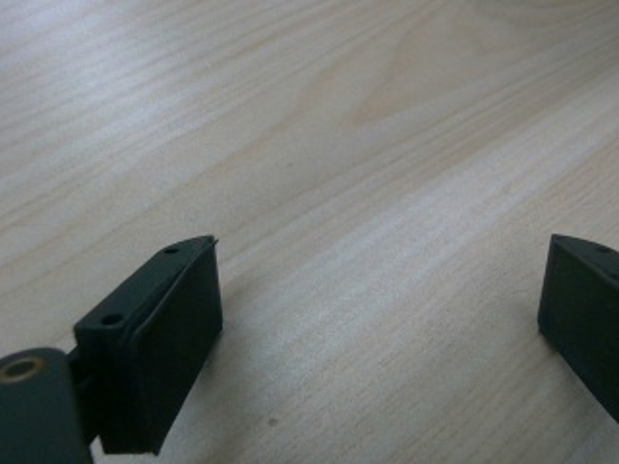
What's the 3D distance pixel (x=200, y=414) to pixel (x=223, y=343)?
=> Roughly 16mm.
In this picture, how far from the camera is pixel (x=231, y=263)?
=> Pixel (x=231, y=263) sits about 112mm away.
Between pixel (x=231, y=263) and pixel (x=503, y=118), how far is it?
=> Roughly 97mm in a straight line.
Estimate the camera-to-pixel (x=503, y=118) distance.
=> I'd say 131mm.
